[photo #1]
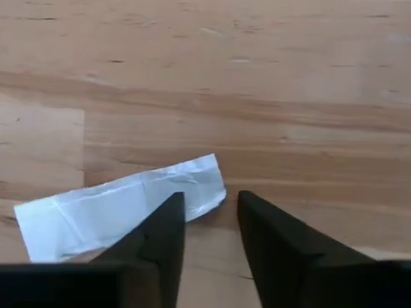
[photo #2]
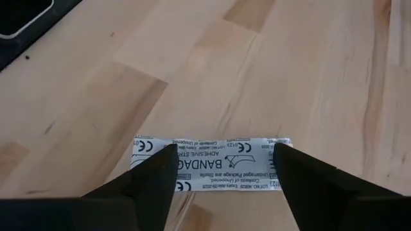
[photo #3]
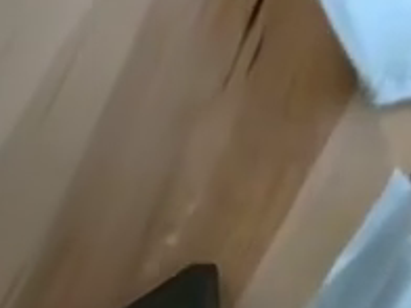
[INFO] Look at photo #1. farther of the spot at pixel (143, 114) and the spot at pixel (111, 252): The spot at pixel (143, 114).
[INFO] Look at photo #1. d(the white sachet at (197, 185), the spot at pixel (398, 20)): 7.9 centimetres.
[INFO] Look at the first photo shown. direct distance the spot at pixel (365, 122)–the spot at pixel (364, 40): 2.5 centimetres.
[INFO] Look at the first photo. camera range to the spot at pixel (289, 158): 9.5 centimetres.
